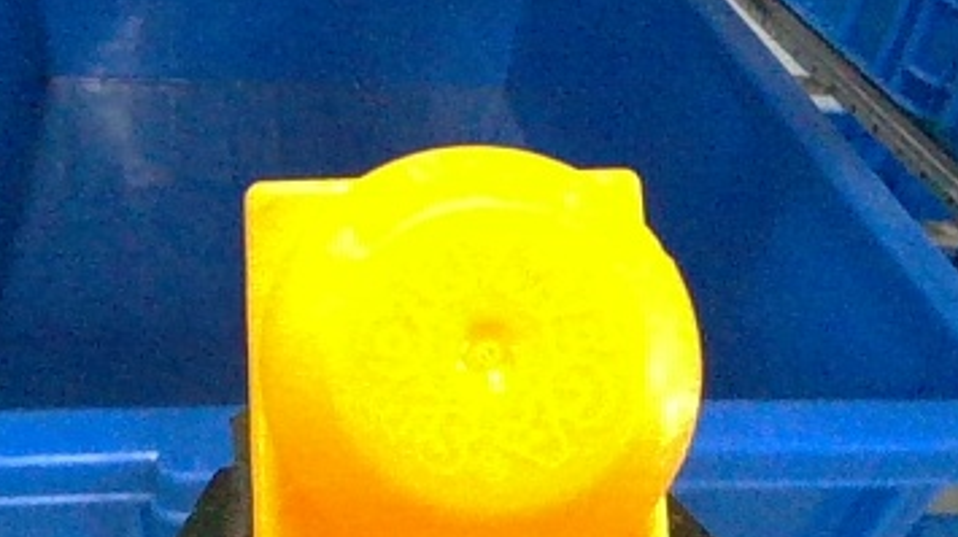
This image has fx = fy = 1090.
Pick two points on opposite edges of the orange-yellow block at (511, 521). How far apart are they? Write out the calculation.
Actual size ≈ 2.8 cm
Edges: (257, 525), (662, 519)
Size in the image = √((662 − 257)² + (525 − 519)²) = 405 px
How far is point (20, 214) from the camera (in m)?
0.61
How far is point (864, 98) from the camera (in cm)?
87.7
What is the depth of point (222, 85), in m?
0.72
